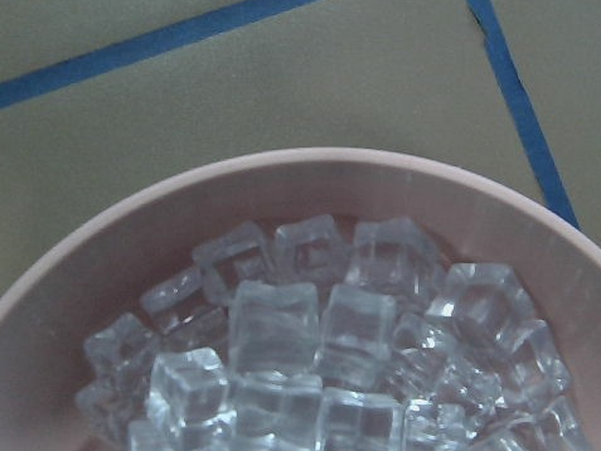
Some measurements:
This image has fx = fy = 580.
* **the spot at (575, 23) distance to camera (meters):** 0.244
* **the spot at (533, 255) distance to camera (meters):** 0.158
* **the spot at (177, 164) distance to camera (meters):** 0.240
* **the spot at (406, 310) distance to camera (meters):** 0.180
